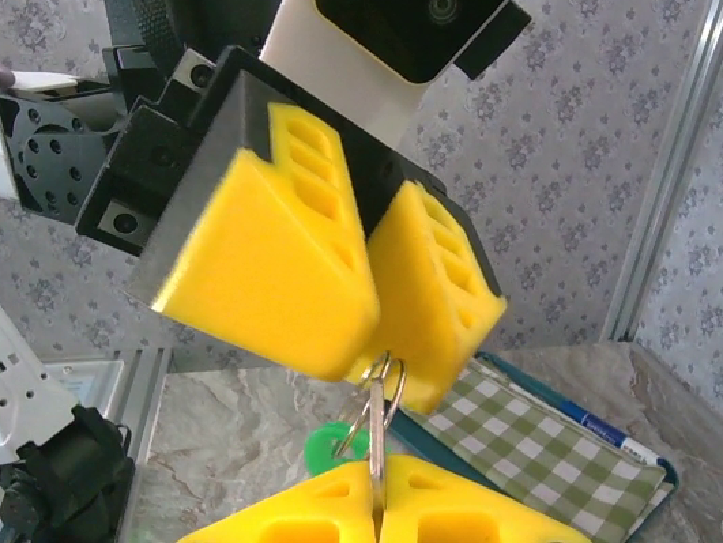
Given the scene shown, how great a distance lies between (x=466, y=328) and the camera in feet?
0.337

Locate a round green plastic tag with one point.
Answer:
(330, 449)

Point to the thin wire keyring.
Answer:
(392,379)

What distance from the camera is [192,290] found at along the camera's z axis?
9.1cm

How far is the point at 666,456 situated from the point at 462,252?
0.646 metres

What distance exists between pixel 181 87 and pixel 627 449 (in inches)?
25.45

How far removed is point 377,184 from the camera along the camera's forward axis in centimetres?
14.9

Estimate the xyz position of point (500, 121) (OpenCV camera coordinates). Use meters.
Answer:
(0.184, -0.198, 0.706)

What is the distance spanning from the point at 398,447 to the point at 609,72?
556 mm

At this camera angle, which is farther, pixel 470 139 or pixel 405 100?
pixel 470 139

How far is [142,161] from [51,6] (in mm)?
561

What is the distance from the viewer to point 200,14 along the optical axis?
19.0cm

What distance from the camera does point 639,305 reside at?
2.825ft

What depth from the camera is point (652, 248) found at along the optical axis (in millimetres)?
815

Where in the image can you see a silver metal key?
[376, 449]

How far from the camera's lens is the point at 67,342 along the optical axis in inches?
29.12

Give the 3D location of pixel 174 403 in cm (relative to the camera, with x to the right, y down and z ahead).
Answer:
(-23.6, 16.8, 67.2)

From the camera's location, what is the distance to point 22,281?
0.691m

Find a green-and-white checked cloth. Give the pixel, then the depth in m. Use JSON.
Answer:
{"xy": [533, 437], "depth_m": 0.631}

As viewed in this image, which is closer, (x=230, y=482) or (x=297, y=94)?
(x=297, y=94)

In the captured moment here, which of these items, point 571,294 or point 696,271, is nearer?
point 696,271
